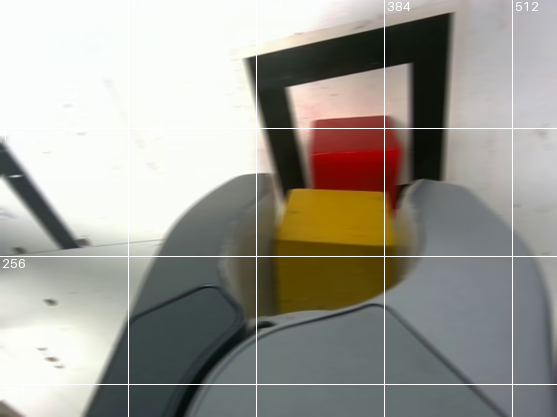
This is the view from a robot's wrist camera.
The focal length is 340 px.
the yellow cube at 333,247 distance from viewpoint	4.4 inches.
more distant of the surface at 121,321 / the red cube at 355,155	The surface at 121,321.
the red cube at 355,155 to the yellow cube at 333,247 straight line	2.3 inches.
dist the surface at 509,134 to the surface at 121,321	13.5 inches.
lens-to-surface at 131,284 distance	11.4 inches.
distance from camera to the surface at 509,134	7.1 inches.
